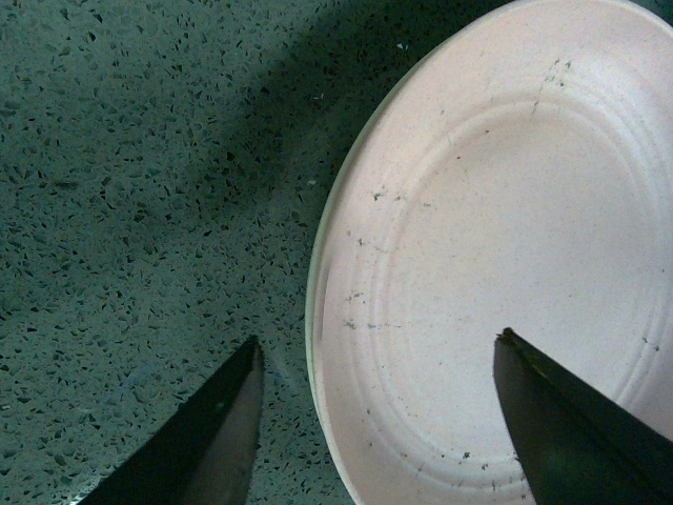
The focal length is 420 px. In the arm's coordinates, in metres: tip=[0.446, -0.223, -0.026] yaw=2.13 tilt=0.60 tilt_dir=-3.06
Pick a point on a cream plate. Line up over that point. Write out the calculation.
Cream plate: at (501, 199)
Going straight down, the gripper lands at: (325, 323)
Gap right in the image ≈ 0.080 m
Gap up in the image ≈ 0.049 m
Image right, in the arm's axes = (cos(yaw), sin(yaw)) = (cos(2.13), sin(2.13)) = (-0.531, 0.848)
Image up, in the arm's axes = (-sin(yaw), cos(yaw)) = (-0.848, -0.531)
Move = gap right · image right + gap up · image up = 0.080 · (-0.531, 0.848) + 0.049 · (-0.848, -0.531) = (-0.084, 0.042) m
Goal = tip + move = (0.446, -0.223) + (-0.084, 0.042) = (0.362, -0.181) m
Distance to move = √((-0.084)² + 0.042²) = 0.094 m
Lined up to begin with (within 0.02 m)? 0.094 ≥ 0.02, so no
